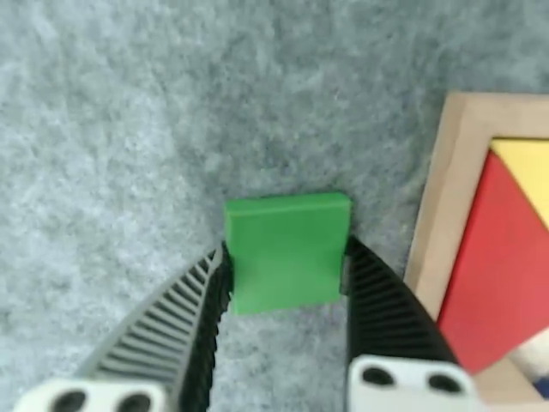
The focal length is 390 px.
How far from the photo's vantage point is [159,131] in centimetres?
10.6

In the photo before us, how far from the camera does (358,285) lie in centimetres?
10.2

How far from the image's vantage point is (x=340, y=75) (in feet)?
0.332

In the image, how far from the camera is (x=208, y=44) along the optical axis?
9.7 cm

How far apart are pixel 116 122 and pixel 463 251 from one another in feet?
0.346

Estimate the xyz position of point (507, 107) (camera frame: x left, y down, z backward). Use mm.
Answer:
(-58, -25, -97)

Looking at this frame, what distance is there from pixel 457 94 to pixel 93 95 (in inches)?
3.71

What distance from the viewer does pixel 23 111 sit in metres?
0.102

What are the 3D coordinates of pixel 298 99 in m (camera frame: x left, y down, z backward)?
(-0.007, -0.029, -0.104)

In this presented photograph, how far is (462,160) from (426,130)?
1.3 centimetres

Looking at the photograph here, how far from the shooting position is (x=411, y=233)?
123mm

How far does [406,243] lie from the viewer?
12.4 cm

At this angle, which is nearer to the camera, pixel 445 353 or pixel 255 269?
pixel 445 353

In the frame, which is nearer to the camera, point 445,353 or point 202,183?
point 445,353

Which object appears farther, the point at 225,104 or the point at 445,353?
the point at 225,104

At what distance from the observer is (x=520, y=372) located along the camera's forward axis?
0.144 meters

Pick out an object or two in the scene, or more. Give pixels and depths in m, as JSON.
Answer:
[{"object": "tray", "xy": [437, 172], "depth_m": 0.109}]

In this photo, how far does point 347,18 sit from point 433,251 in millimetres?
69
